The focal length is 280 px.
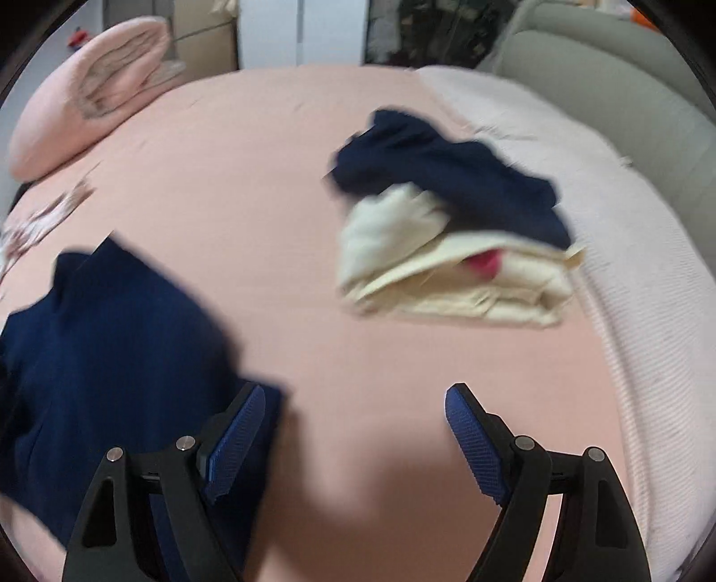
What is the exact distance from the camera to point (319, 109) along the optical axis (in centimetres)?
31.2

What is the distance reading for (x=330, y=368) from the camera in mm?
131

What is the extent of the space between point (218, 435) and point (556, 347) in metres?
0.183

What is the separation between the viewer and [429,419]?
4.69 inches

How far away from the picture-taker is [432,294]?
143 millimetres

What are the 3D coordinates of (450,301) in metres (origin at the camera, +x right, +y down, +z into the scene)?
(0.052, -0.004, 0.143)

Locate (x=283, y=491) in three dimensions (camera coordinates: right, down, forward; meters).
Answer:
(-0.031, 0.081, 0.099)

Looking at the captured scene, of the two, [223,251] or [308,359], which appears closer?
[308,359]

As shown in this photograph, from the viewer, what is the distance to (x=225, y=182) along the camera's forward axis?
8.25 inches

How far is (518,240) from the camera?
0.126m

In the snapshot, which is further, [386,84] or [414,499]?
[386,84]

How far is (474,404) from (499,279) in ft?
0.244

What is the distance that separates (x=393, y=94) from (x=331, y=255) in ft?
1.361

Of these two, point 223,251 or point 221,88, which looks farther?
point 221,88

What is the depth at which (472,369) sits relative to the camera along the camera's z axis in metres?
0.133

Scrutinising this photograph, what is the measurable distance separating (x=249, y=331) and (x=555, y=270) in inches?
6.92

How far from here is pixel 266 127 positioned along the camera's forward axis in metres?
0.276
